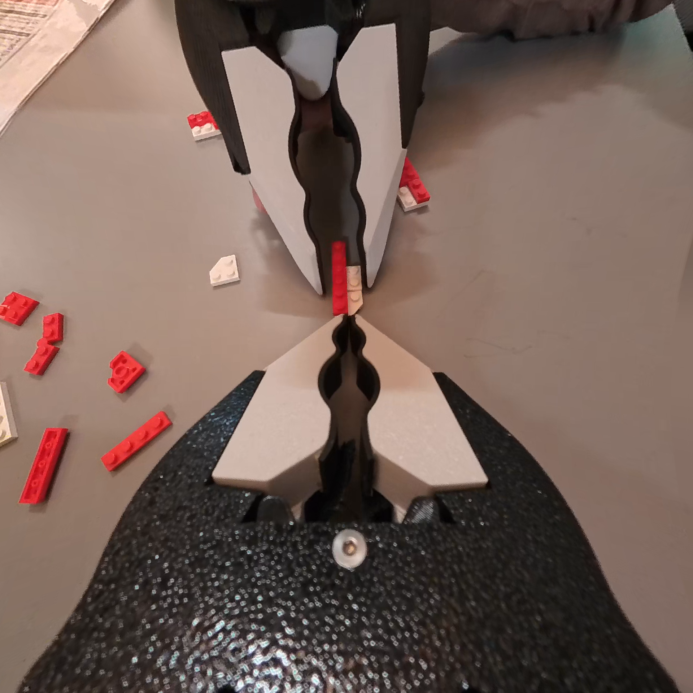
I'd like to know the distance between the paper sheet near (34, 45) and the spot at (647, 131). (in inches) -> 19.2
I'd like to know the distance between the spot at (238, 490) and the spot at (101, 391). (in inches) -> 5.3
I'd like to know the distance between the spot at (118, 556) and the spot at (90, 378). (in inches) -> 5.4
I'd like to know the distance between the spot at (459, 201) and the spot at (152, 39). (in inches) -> 11.8
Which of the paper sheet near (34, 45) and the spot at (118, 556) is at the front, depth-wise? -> spot at (118, 556)
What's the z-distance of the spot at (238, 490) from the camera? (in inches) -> 2.5
